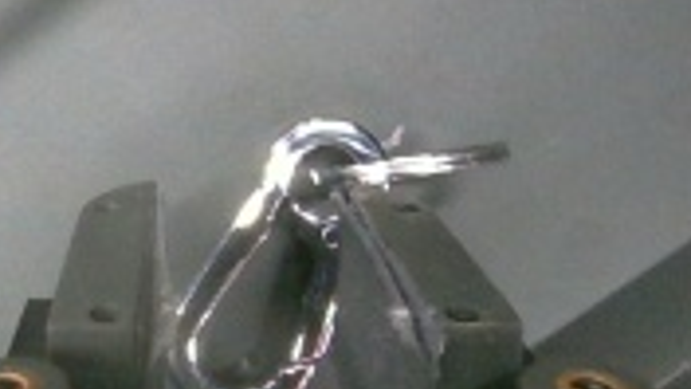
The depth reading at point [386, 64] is 13.7 cm.
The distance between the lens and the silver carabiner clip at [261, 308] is 13.4 cm.
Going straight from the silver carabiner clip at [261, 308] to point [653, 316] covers 6.2 cm.
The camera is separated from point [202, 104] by 13.2 cm.
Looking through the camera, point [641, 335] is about 14.6 cm away.
